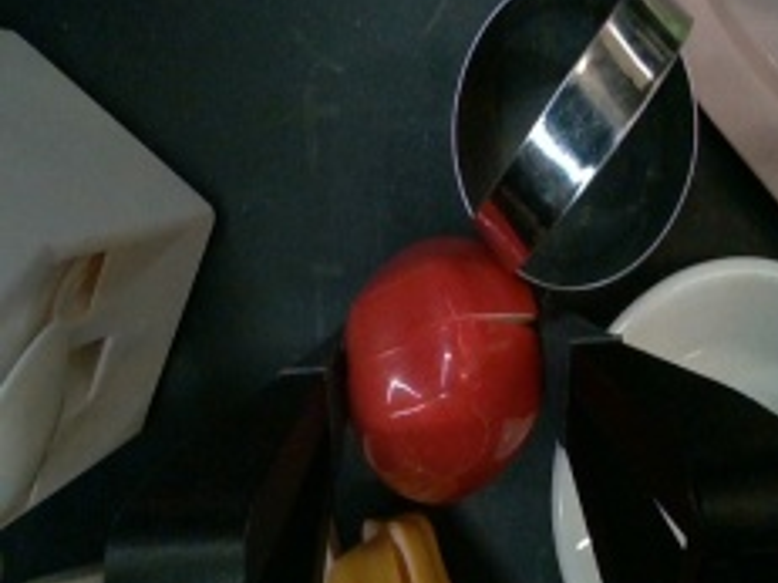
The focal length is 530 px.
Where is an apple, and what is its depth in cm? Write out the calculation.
Pixel: (446, 355)
Edges: (348, 370), (540, 370)
Span in pixels = 540 - 348 = 192 px
True span: about 4.8 cm
Distance from the camera = focal length * true span / span in pixels = 530 * 4.8 / 192 = 13.2 cm
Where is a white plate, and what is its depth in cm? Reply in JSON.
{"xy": [772, 331], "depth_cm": 14.1}
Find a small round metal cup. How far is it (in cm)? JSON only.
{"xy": [577, 116], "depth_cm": 8.4}
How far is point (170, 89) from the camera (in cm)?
17.9
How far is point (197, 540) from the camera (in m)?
0.070
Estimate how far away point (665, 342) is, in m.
0.143
